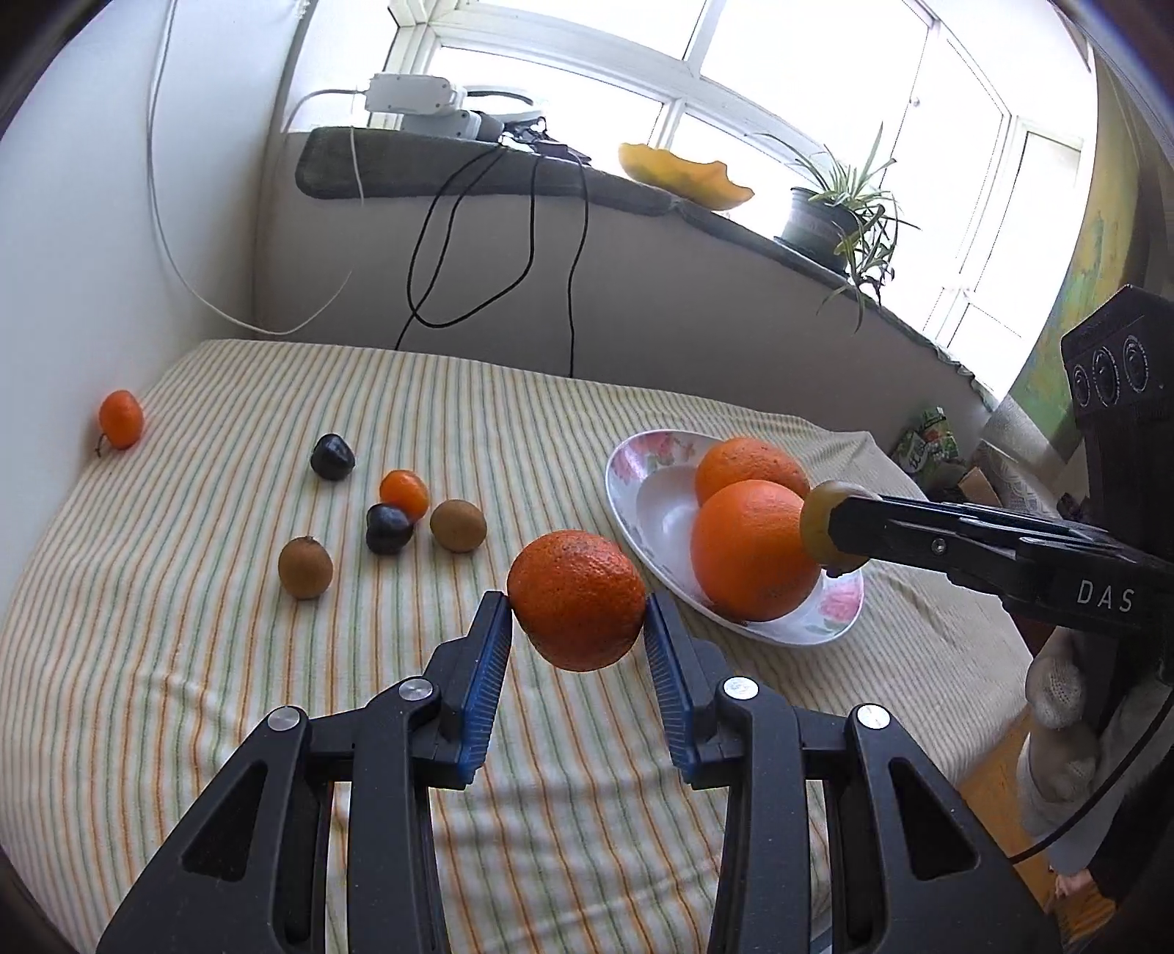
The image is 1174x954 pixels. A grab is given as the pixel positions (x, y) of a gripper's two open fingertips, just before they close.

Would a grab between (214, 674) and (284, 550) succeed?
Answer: No

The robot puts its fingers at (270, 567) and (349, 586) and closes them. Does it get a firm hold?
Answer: Yes

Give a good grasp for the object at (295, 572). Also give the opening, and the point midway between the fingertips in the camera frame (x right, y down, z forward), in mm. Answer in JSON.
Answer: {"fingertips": [[259, 588], [356, 565]], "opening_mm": 47, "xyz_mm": [-118, 39, 169]}

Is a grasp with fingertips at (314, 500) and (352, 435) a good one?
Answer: Yes

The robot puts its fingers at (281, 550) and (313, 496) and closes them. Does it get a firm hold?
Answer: No

